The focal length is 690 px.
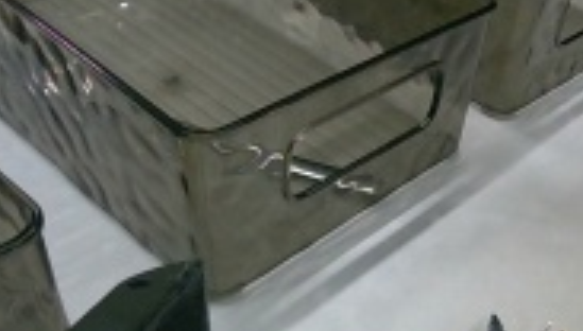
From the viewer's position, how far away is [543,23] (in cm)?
32.7

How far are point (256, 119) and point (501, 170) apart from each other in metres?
0.151

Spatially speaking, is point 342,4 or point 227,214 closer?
point 227,214

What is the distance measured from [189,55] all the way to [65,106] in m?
0.124

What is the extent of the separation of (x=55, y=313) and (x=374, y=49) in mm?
213

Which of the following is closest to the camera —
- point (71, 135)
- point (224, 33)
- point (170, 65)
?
point (71, 135)

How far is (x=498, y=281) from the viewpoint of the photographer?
26.5cm

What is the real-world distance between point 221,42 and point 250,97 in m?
0.054

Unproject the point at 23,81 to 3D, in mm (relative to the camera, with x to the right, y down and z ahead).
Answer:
(-102, -31, 295)

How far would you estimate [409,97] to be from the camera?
33.3 centimetres

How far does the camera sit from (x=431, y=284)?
264mm

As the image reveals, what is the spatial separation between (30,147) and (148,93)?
0.061 m

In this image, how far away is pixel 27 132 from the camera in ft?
1.050

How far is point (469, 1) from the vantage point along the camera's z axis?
293mm

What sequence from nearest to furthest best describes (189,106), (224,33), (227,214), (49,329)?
(49,329) < (227,214) < (189,106) < (224,33)

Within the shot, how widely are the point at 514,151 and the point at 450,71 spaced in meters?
0.072

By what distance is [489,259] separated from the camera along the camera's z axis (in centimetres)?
27.5

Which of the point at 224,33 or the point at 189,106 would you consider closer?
the point at 189,106

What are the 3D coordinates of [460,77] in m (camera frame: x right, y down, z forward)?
(0.072, -0.037, 0.291)

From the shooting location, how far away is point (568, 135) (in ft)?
1.130

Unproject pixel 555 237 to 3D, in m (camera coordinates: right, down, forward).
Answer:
(0.115, 0.030, 0.285)

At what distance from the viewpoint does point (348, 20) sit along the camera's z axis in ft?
1.184

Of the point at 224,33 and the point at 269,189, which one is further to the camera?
the point at 224,33
